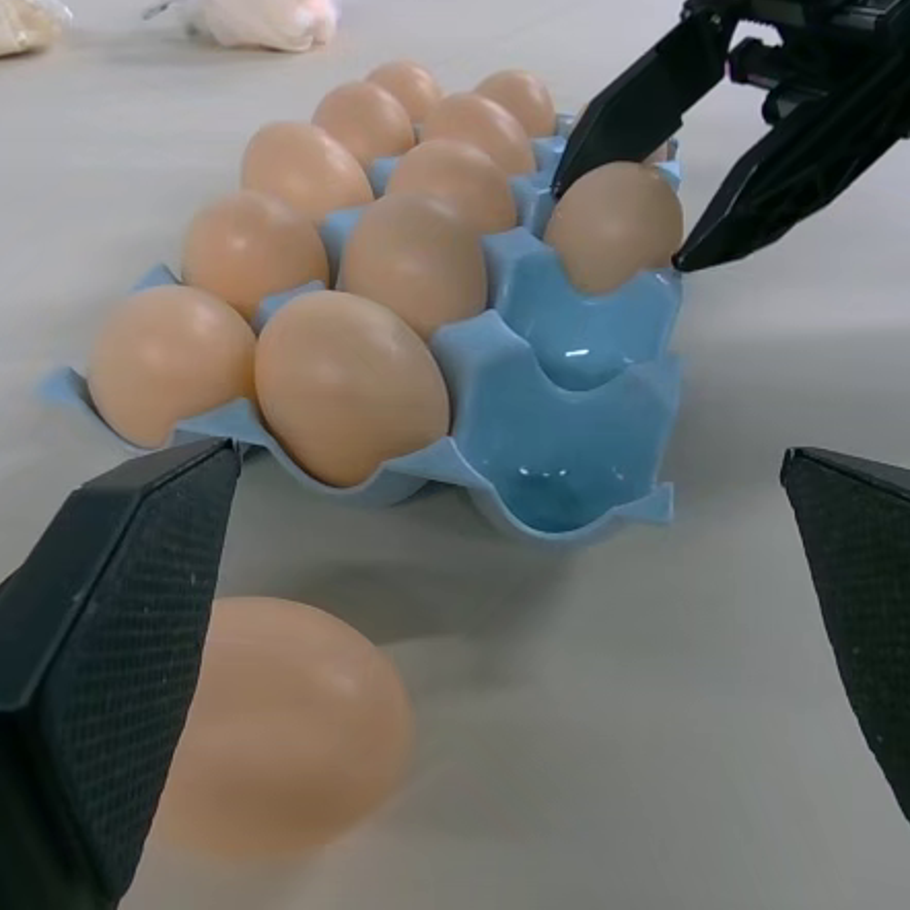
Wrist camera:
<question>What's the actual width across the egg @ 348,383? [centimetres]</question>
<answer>3.8</answer>
